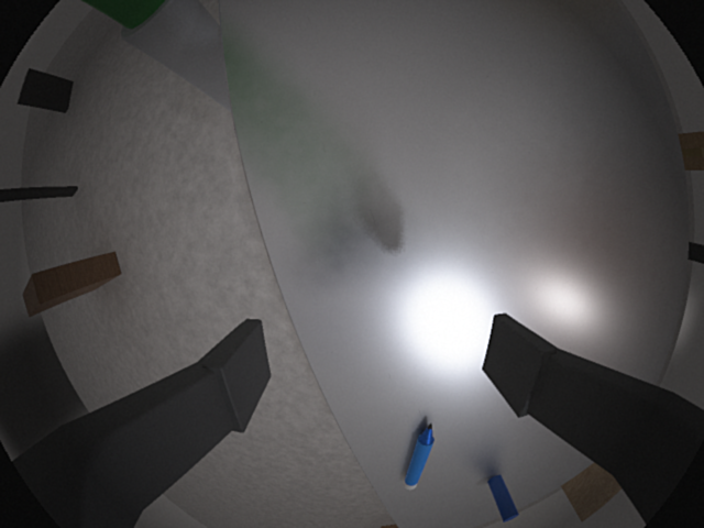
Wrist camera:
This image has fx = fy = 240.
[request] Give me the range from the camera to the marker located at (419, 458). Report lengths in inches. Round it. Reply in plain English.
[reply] Close to 7 inches.
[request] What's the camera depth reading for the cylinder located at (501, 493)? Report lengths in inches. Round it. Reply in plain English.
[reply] It's about 7 inches away.
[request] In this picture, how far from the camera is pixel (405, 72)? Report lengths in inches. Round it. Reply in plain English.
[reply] 5 inches.
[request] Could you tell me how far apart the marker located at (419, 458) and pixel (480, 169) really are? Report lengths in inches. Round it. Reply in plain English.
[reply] That's roughly 10 inches.
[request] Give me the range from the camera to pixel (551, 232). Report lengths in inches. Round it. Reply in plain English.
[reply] Roughly 6 inches.
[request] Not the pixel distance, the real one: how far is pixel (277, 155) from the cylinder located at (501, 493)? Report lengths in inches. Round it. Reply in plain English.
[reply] Straight line: 17 inches.
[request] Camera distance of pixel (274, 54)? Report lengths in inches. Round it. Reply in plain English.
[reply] Estimated at 5 inches.
